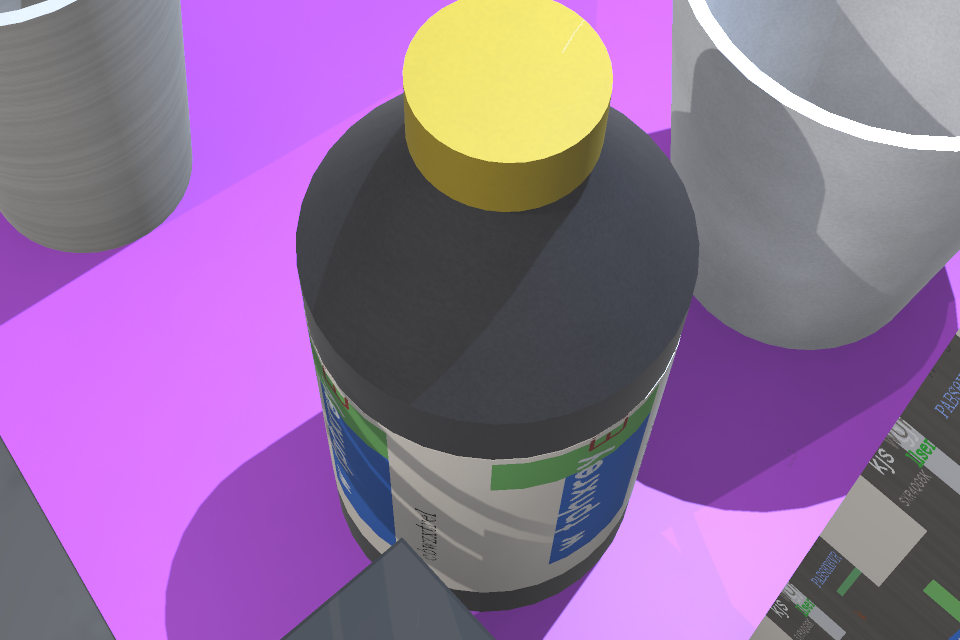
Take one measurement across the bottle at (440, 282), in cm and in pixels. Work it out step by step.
Real span ≈ 6.7 cm
Edge pixels: (296, 238), (674, 356)
Span in pixels = sqrt((674 - 296)^2 + (356 - 238)^2) = 396 px
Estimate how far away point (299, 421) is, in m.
0.354
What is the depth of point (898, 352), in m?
0.366
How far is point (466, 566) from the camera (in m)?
0.306
